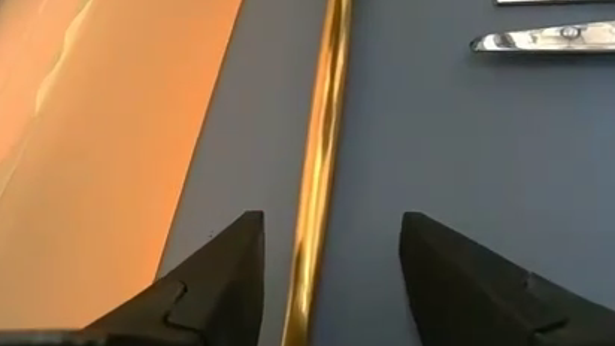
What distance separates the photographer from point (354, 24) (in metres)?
0.139

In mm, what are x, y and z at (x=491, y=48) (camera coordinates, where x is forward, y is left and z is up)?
(123, -47, 32)

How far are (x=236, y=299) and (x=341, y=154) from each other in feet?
0.182

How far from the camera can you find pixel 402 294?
0.336 ft

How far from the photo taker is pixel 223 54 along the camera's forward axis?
143 mm

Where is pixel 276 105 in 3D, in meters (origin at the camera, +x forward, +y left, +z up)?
(0.131, 0.008, 0.019)

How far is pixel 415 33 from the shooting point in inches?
5.21

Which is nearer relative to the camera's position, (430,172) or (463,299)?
(463,299)

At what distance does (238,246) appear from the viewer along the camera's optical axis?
0.085 meters

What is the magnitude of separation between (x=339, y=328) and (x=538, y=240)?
0.146 ft

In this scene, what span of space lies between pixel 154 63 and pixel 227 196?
0.121ft

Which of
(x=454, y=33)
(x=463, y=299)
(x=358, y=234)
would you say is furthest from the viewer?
(x=454, y=33)

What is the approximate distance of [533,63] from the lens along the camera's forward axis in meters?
0.121

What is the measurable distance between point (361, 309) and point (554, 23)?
0.088m

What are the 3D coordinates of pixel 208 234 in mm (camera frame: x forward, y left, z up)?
(117, 24, -15)

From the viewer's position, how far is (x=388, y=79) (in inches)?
5.01

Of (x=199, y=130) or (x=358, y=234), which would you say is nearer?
(x=358, y=234)

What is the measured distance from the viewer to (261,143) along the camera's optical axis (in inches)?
4.96

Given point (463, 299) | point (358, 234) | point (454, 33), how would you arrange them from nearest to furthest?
1. point (463, 299)
2. point (358, 234)
3. point (454, 33)

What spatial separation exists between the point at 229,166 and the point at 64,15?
0.180 ft

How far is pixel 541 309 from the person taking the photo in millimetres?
65

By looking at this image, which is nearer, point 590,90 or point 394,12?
point 590,90

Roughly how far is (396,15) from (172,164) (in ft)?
0.247
